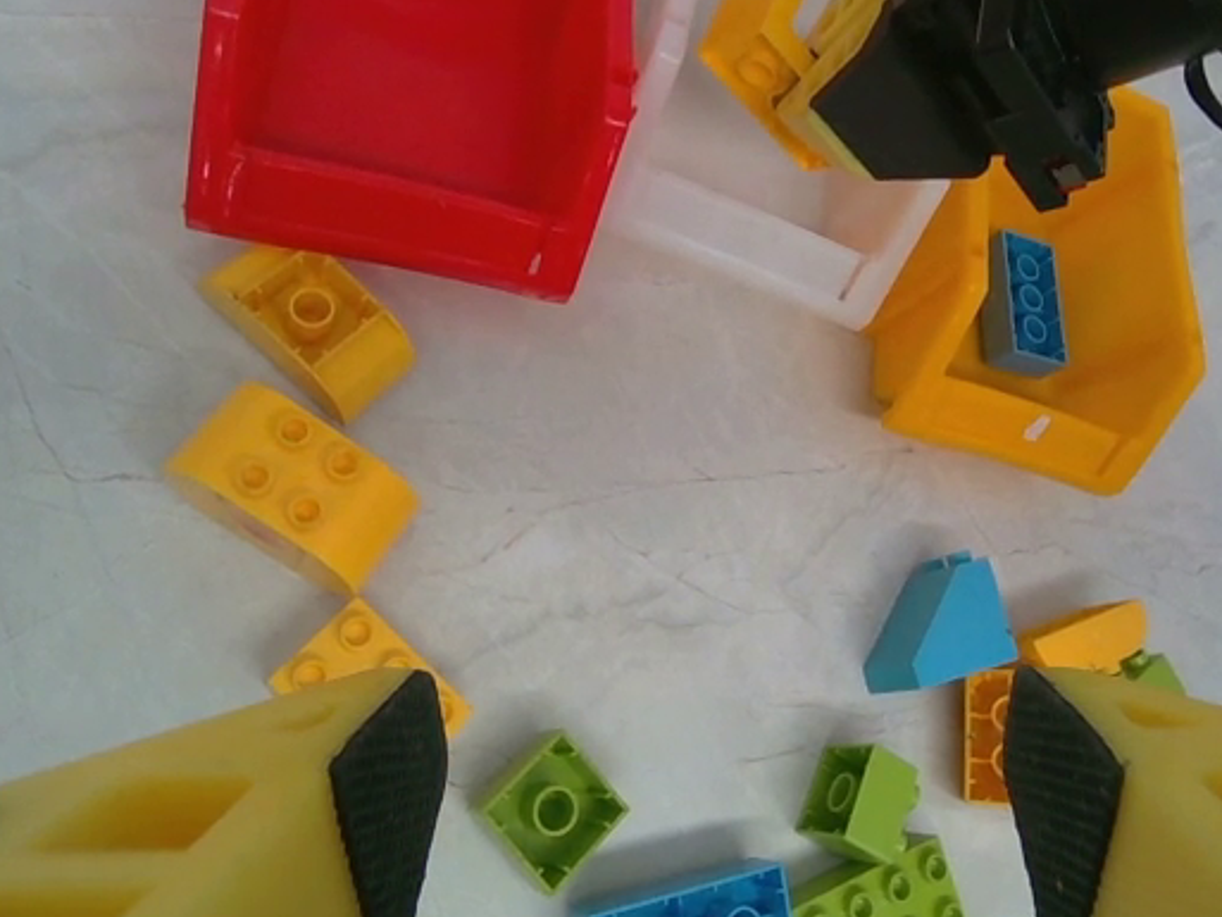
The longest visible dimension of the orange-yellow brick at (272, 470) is 2.4 inches.
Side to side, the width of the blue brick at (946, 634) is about 1.8 inches.
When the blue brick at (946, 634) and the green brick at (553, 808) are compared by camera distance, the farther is the blue brick.
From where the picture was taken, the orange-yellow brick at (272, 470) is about 9.8 inches away.
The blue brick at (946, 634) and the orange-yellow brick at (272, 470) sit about 9.0 inches from each other.
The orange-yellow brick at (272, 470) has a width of 1.5 inches.
